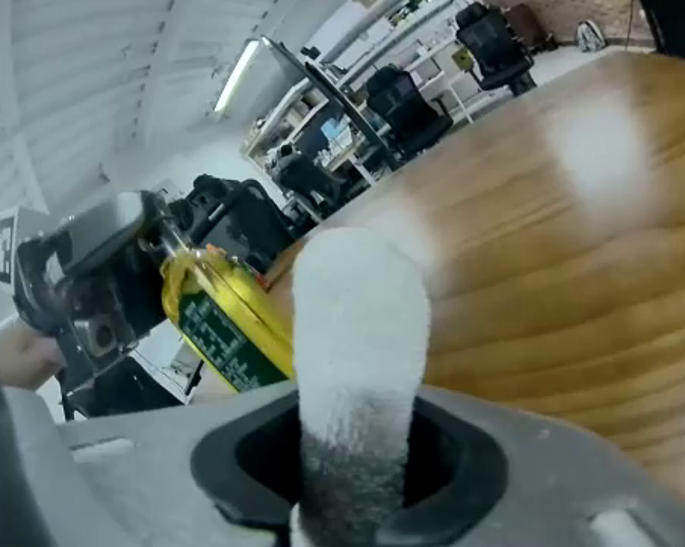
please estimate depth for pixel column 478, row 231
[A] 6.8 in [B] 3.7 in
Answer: A
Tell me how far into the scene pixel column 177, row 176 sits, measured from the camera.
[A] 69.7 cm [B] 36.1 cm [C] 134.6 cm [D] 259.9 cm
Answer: D
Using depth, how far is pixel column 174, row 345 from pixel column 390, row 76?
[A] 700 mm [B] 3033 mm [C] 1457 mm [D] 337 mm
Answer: B
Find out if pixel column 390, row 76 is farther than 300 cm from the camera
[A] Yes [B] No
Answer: B
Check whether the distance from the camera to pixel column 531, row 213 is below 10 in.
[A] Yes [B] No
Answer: A
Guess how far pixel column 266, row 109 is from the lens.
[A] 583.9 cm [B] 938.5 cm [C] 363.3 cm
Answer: C
